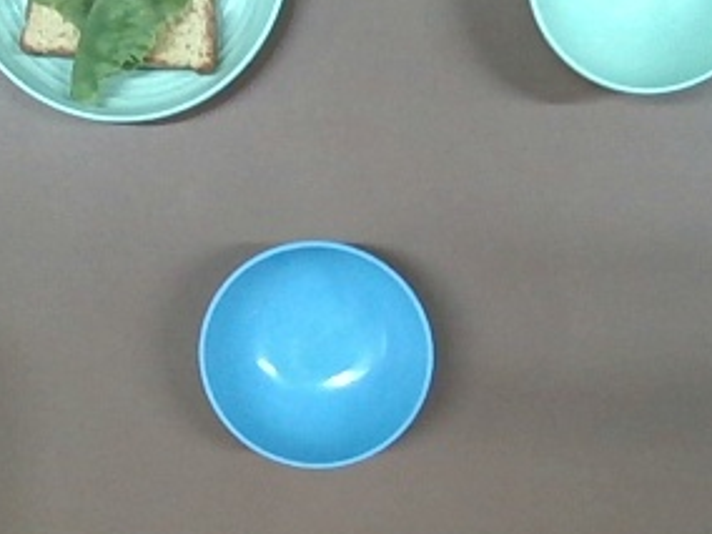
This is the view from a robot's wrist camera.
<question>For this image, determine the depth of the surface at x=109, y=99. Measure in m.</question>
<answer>Approximately 0.58 m</answer>
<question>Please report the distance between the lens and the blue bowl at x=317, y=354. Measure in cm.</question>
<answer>Approximately 61 cm</answer>
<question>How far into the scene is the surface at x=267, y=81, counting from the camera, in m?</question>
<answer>Approximately 0.59 m</answer>
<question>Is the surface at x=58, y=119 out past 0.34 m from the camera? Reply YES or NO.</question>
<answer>YES</answer>
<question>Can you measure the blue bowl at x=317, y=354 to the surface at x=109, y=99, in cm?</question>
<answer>Approximately 20 cm</answer>
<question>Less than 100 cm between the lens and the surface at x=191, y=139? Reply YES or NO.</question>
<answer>YES</answer>
